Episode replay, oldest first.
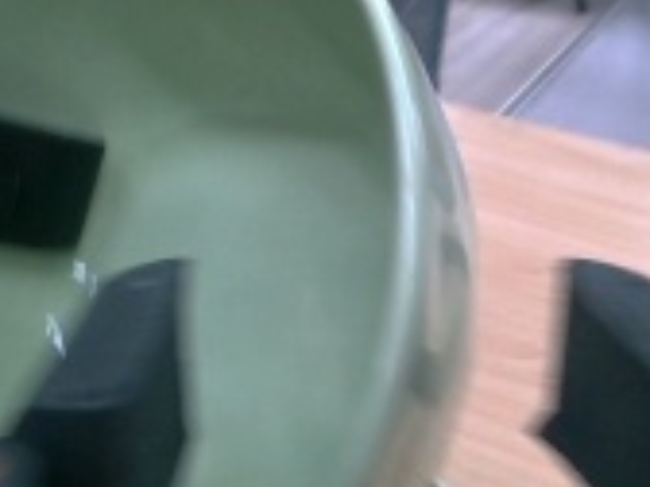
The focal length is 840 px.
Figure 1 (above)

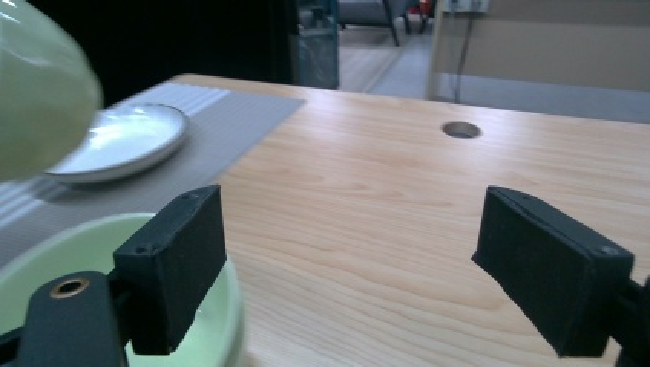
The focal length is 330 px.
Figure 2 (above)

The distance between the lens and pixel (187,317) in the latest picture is 7.1 centimetres.
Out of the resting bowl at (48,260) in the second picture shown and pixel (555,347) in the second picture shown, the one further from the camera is the resting bowl at (48,260) in the second picture shown.
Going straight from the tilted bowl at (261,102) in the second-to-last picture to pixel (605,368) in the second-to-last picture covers 9.0 centimetres.
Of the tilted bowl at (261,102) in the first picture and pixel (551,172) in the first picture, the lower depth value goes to the tilted bowl at (261,102) in the first picture.
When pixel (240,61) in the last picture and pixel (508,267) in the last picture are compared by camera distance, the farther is pixel (240,61) in the last picture.
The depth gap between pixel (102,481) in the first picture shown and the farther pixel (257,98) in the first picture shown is 8.8 centimetres.
